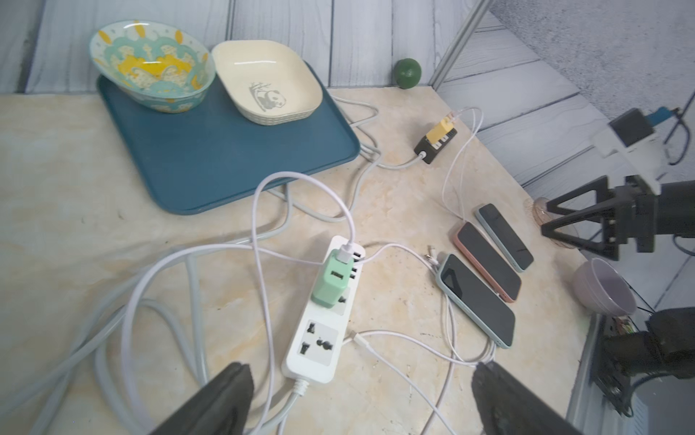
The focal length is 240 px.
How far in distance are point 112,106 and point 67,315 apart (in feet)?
0.755

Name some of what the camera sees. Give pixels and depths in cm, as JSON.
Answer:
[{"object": "white power strip", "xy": [319, 338], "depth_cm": 24.2}]

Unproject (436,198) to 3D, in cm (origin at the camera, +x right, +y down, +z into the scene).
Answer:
(16.3, -5.5, 48.5)

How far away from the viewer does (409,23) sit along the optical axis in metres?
0.553

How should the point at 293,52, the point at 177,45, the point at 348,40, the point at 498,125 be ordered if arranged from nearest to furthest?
the point at 177,45 < the point at 293,52 < the point at 348,40 < the point at 498,125

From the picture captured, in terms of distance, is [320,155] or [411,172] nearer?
[320,155]

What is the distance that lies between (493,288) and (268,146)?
0.430m

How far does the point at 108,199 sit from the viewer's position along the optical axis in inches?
10.04

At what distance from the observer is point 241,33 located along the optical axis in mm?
368

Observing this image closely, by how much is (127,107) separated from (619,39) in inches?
36.13

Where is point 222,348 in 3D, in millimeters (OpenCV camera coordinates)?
(-127, 107, 232)

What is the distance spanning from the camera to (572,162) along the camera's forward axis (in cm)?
64.6

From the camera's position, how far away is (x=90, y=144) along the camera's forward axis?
0.276 meters

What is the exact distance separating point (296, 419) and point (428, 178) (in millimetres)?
440

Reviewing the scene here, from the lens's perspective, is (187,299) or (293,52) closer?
(187,299)

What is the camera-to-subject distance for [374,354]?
0.902 ft

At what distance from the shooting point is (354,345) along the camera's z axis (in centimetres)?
28.5

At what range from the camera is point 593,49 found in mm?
558
